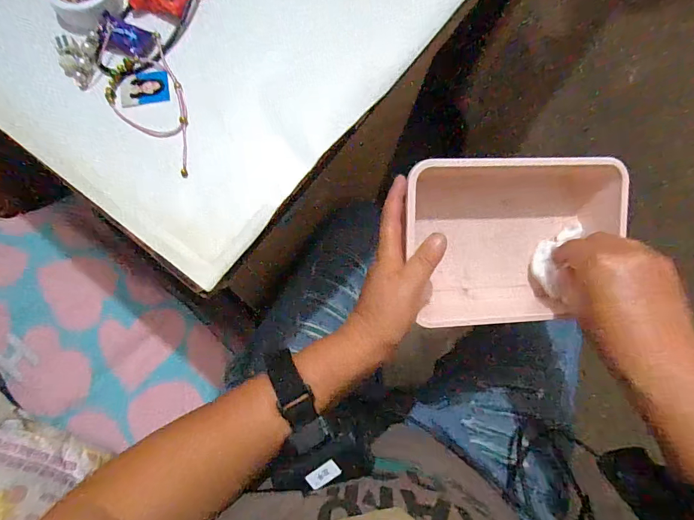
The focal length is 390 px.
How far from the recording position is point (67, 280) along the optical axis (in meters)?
0.514

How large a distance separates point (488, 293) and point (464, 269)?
0.113 feet

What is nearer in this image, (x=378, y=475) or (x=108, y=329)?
(x=378, y=475)

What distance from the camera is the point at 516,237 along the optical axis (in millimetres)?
393

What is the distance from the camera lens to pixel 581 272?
319 mm

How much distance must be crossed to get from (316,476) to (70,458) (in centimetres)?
30.5

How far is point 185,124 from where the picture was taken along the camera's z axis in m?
0.288

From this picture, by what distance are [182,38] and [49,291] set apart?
0.397 m

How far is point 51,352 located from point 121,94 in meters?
0.440

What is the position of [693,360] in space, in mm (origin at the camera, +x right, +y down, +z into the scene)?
(233, 68, 275)

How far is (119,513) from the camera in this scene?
0.247 m

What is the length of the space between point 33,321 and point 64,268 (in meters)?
0.095

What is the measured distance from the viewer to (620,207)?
0.359m

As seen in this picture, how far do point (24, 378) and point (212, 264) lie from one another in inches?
17.31

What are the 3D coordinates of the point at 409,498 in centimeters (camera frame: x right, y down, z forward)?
(4.1, 16.0, 26.6)

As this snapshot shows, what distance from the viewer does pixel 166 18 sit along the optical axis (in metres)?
0.303

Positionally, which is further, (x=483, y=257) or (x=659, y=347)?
(x=483, y=257)

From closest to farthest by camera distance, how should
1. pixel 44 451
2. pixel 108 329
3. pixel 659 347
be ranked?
pixel 659 347
pixel 44 451
pixel 108 329

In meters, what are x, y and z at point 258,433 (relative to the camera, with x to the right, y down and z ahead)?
(-0.068, 0.133, 0.298)

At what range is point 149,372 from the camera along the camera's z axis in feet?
1.705

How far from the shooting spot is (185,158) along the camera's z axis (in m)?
0.282

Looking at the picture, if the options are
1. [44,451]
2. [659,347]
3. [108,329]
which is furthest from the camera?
[108,329]

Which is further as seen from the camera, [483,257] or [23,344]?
[23,344]
